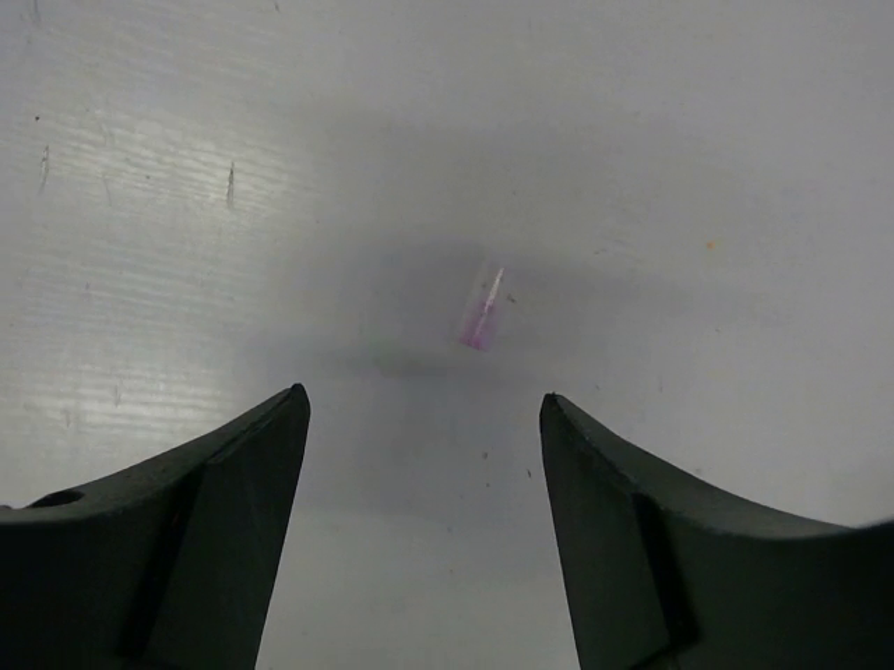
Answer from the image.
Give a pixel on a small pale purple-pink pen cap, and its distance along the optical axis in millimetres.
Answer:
[482, 310], 248 mm
